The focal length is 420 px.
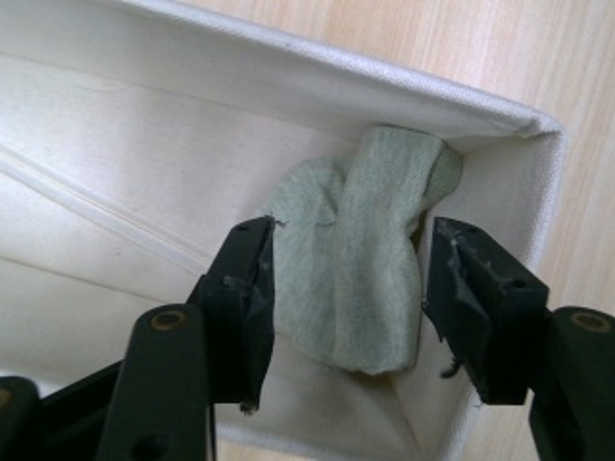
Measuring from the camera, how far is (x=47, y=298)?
0.177 meters

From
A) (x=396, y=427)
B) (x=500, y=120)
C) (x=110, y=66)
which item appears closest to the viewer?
(x=500, y=120)

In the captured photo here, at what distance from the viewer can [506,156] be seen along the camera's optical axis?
0.121 metres

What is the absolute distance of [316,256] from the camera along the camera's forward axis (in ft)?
0.553

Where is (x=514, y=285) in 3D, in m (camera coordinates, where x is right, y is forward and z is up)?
(0.037, 0.074, -0.010)

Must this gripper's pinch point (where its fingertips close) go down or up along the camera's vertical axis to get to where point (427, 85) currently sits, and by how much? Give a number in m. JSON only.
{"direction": "up", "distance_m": 0.043}

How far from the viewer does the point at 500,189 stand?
0.396ft

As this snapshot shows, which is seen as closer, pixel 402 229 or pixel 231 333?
pixel 231 333

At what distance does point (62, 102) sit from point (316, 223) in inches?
5.36

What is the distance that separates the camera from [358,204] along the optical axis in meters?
0.152

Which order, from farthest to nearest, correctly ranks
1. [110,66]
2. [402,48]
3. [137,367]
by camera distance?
[402,48] → [110,66] → [137,367]

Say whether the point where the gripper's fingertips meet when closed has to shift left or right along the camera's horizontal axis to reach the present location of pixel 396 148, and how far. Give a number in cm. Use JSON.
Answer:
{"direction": "right", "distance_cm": 1.8}

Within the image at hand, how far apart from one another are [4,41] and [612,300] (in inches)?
12.46

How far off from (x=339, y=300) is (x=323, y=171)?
0.052 m

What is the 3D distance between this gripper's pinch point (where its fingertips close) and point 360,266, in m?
0.042

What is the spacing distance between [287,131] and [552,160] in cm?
12.4

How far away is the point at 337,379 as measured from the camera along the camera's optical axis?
0.154 m

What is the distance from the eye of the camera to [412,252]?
151 millimetres

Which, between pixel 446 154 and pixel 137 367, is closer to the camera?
pixel 137 367

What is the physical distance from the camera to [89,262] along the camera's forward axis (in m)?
0.200

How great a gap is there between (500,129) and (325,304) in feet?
0.297

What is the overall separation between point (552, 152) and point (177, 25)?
10.0 centimetres

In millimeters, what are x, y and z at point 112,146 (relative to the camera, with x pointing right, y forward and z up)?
(-92, 199, 40)

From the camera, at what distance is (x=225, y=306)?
73 millimetres

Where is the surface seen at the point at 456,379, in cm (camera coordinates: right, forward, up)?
(3.4, 9.4, -3.4)

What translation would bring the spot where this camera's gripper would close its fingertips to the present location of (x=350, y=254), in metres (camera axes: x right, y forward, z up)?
(0.004, 0.042, -0.001)

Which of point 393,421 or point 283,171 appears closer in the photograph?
point 393,421
